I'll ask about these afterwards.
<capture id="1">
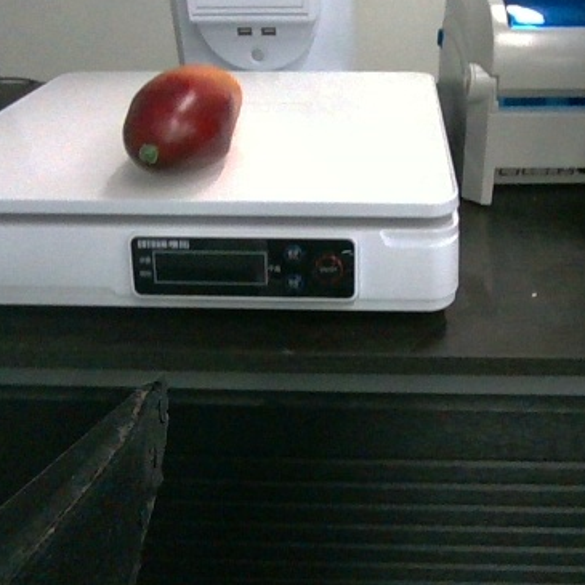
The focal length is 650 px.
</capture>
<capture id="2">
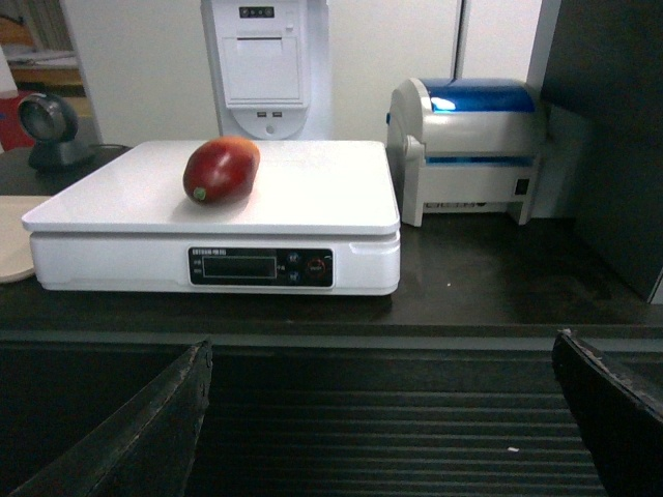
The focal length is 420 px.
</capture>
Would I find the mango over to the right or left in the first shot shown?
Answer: left
